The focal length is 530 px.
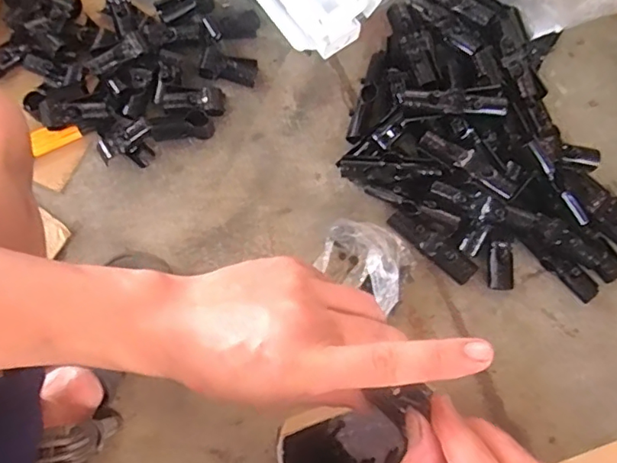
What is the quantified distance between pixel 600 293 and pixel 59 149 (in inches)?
29.87

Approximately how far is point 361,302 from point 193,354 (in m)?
0.101

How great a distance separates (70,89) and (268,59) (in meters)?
0.275

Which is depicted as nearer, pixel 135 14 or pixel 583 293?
pixel 583 293

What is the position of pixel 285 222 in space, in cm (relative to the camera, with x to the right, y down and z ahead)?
(-3.1, -1.2, 72.6)

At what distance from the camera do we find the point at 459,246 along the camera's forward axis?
703 millimetres

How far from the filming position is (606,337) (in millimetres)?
707

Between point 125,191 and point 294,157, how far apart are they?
23.4 centimetres

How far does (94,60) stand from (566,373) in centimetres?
75.0

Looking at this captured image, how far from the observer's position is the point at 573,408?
681 millimetres

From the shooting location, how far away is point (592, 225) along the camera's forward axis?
701mm

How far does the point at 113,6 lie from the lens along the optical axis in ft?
2.469

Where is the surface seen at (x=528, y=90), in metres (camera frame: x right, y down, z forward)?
(0.305, -0.195, 0.734)

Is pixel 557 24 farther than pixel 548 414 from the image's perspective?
Yes

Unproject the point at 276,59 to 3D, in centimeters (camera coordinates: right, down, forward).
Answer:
(-4.7, -25.0, 77.1)

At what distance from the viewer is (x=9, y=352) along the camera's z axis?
0.933 ft

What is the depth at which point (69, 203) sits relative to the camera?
0.709 metres

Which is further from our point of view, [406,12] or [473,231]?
[406,12]

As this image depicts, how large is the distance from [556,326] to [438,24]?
456 millimetres

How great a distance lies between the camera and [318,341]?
273 mm

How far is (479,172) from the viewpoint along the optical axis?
0.665 metres
